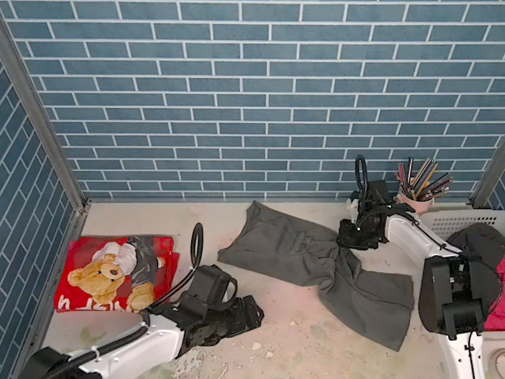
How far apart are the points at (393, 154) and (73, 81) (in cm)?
82.7
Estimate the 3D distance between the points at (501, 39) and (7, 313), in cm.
124.1
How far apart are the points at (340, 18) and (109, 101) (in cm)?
56.9
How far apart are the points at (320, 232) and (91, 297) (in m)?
0.603
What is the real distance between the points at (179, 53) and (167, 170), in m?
0.351
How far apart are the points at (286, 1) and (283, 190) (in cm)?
52.6
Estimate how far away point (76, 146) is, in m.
1.121
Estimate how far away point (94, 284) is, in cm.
97.2
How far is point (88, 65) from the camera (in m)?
0.949
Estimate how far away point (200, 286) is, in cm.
70.6
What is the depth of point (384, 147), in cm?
113.1
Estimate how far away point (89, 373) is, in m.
0.470
